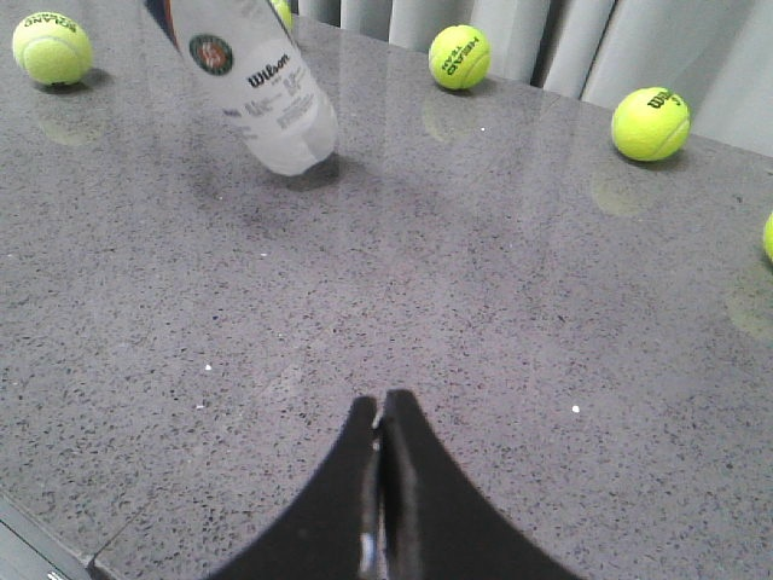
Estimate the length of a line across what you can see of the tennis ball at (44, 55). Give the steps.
True size ≈ 6.4 cm
Endpoints: (28, 72), (76, 25)
Size in the image = √((76 - 28)² + (72 - 25)²) = 67 px
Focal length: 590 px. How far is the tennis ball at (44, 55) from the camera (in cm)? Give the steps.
Depth = focal length × true size / size in the image = 590 × 6.4 / 67 = 56.4 cm
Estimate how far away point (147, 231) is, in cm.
43.4
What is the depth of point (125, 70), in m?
0.631
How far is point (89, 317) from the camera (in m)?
0.367
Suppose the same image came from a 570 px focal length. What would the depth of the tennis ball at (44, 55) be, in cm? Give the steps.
Depth = focal length × true size / size in the image = 570 × 6.4 / 67 = 54.4 cm
